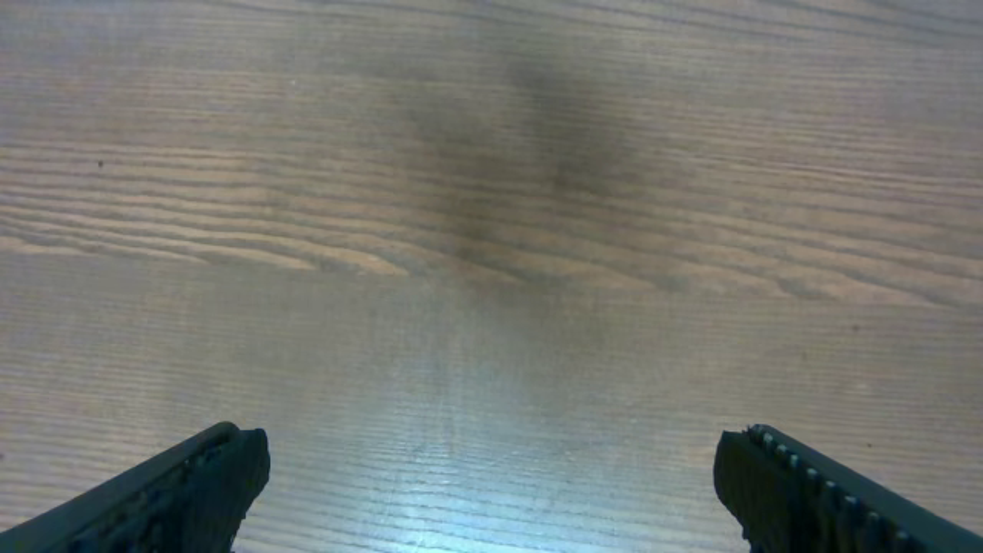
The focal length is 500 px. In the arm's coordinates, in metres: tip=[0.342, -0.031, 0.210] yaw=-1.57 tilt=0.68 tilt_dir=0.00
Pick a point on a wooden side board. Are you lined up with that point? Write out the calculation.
Wooden side board: pixel (493, 417)
Going straight down, the gripper lands at: (491, 411)
Error right in the image ≈ 0.001 m
Error up in the image ≈ -0.003 m
Image right, in the arm's axes = (cos(yaw), sin(yaw)) = (cos(-1.57), sin(-1.57)) = (0.001, -1.000)
Image up, in the arm's axes = (-sin(yaw), cos(yaw)) = (1.000, 0.001)
Move = error right × image right + error up × image up = 0.001 × (0.001, -1.000) + (-0.003) × (1.000, 0.001) = (-0.003, -0.001) m
New position = tip + move = (0.342, -0.031) + (-0.003, -0.001) = (0.339, -0.032) m
Length of the move = √((-0.003)² + (-0.001)²) = 0.003 m
Lined up (within 0.02 m)? 0.003 < 0.02, so yes
